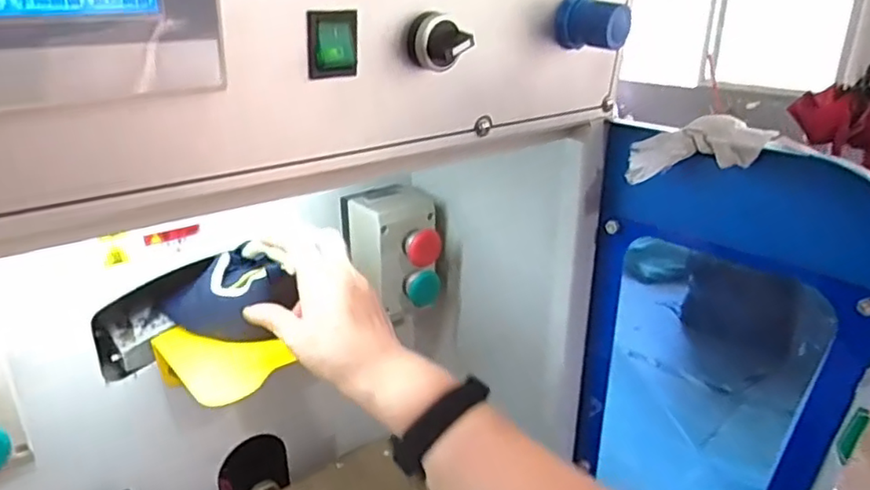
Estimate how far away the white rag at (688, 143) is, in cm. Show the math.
Edge pixels: (629, 157), (779, 134)
Physical size: about 10.5 cm
Size in the image = sqrt((779 - 629)^2 + (157 - 134)^2) = 152 px
Focal length: about 620 px
Distance from the camera = focal length * physical size / size in the image = 620 * 10.5 / 152 = 42.8 cm
